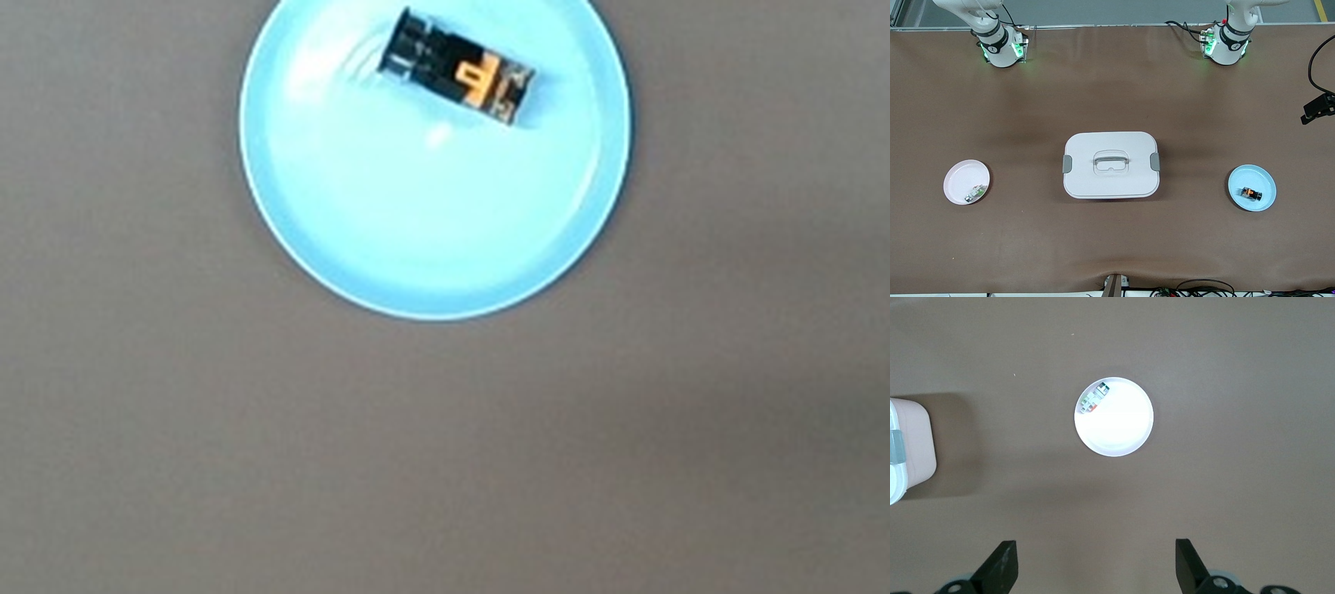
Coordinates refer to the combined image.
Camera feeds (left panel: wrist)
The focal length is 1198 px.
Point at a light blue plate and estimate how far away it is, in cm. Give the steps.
Pixel: (426, 213)
Endpoints: (238, 123), (632, 123)
Apparent size = 632 − 238 = 394 px
Actual size ≈ 18.8 cm
Depth = focal length × actual size ÷ apparent size = 1198 × 18.8 ÷ 394 = 57.2 cm
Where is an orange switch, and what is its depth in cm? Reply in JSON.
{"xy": [460, 72], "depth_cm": 54.4}
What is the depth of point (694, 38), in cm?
58.4
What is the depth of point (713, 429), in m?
0.608
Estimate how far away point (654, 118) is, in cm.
58.8
